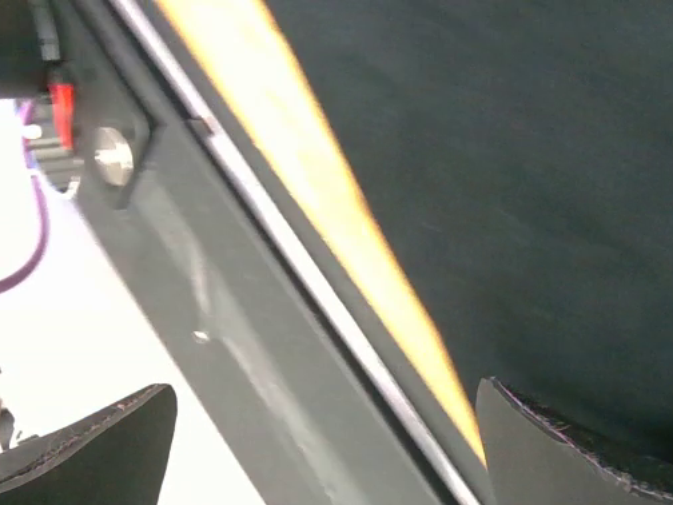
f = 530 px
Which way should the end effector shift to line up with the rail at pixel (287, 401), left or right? Left
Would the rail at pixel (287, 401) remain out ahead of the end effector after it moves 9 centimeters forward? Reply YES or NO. NO
